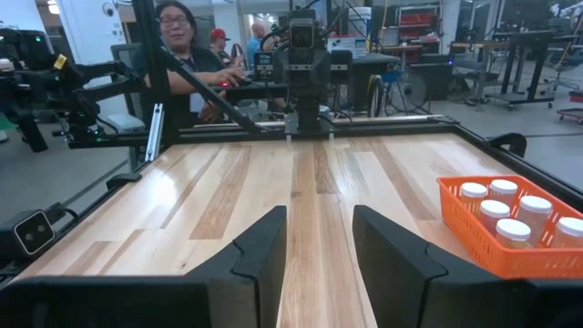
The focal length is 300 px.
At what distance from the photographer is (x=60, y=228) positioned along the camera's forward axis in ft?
1.397

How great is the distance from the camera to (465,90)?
3.823 m

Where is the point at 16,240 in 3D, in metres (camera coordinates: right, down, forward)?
(-0.330, 0.090, 0.350)

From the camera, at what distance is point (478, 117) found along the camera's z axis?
3.419 m

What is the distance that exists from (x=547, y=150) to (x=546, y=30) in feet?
5.781

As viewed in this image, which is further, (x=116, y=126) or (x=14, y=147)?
(x=14, y=147)

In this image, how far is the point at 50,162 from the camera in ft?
9.897

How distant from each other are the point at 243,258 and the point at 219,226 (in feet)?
1.224

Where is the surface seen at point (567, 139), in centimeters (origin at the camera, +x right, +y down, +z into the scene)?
(249.4, -23.0, 265.3)

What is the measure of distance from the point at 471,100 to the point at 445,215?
13.144 feet

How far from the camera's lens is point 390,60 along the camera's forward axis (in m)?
1.209

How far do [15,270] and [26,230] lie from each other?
4.6cm

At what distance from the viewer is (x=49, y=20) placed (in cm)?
339.1

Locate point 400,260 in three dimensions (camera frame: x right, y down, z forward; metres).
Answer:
(0.025, 0.022, 0.069)

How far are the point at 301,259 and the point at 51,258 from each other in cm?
31.8

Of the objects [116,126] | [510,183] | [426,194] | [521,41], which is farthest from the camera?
[521,41]

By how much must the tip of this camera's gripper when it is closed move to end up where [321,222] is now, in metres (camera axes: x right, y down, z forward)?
(0.030, 0.063, 0.309)

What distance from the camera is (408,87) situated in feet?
11.450

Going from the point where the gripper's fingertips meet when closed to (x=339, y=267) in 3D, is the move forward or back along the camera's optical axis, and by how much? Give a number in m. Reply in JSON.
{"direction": "forward", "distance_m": 0.227}

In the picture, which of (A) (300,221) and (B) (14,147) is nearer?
(A) (300,221)

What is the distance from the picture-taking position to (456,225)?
14.52 inches

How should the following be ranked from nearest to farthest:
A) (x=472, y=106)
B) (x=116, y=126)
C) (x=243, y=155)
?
(x=243, y=155) < (x=116, y=126) < (x=472, y=106)

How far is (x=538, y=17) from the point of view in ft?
10.668

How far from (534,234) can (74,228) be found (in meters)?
0.597

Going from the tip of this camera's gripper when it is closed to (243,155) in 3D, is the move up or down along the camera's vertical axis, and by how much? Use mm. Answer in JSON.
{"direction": "up", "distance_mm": 41}

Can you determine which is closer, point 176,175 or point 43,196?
point 176,175

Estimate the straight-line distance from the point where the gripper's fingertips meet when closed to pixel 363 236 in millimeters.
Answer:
20
